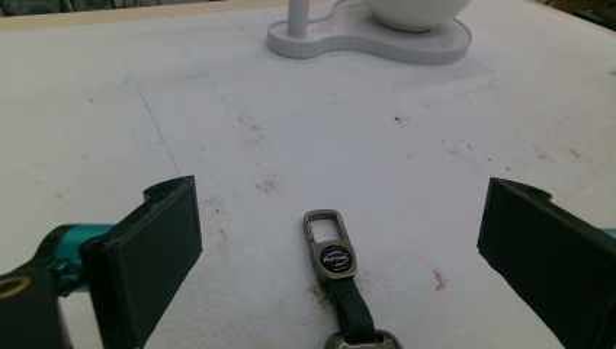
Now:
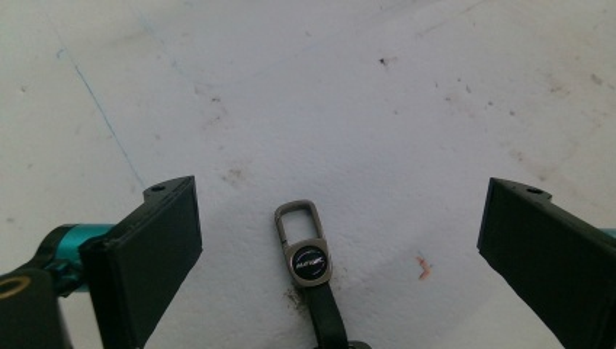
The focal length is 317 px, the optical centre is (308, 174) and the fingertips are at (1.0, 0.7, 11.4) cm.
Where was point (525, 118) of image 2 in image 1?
[519, 173]
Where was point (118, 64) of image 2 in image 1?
[175, 93]
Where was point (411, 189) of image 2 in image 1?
[425, 215]
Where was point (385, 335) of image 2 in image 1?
[406, 336]
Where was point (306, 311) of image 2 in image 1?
[329, 306]
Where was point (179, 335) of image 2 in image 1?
[203, 313]
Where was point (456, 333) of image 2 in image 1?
[475, 344]
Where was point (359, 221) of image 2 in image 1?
[379, 234]
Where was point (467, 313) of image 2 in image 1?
[483, 326]
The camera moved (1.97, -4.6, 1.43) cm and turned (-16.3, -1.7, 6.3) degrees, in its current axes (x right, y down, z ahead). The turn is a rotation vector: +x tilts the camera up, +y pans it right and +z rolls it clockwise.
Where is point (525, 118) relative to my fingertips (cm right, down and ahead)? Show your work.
Same point in image 1: (519, 173)
Lens distortion: small
Corrected for the turn = (519, 173) rotated by (16.3, 1.7, -6.3) degrees = (538, 53)
Shift in y = 53 - 118 = -65 px
Pixels from centre = 53 - 174 = -121 px
Depth = (focal length · move down - pixels from centre · move ahead) / shift = (317 · (-4.6) - (-121) · 1.43) / (-65) = (-1458.2 - (-173.03)) / (-65) = -1285.17 / (-65) = 19.8 cm
Right of the camera ≈ 13.7 cm
Down from the camera ≈ -3.6 cm
From the fingertips = (right, down, depth) - fingertips = (13.7, -3.6, 19.8) - (1.0, 0.7, 11.4) = (12.7, -4.3, 8.4) cm
If I closed now, would that point be between the fingertips? no
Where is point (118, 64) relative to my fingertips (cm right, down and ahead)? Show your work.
Same point in image 1: (175, 93)
Lens distortion: small
Corrected for the turn = (175, 93) rotated by (16.3, 1.7, -6.3) degrees = (157, 6)
Shift in y = 6 - 64 = -58 px
Pixels from centre = 6 - 174 = -168 px
Depth = (focal length · move down - pixels from centre · move ahead) / shift = (317 · (-4.6) - (-168) · 1.43) / (-58) = (-1458.2 - (-240.24)) / (-58) = -1217.96 / (-58) = 21.0 cm
Right of the camera ≈ -12.7 cm
Down from the camera ≈ -7.4 cm
From the fingertips = (right, down, depth) - fingertips = (-12.7, -7.4, 21.0) - (1.0, 0.7, 11.4) = (-13.7, -8.1, 9.6) cm
If I closed now, would that point be between the fingertips? no
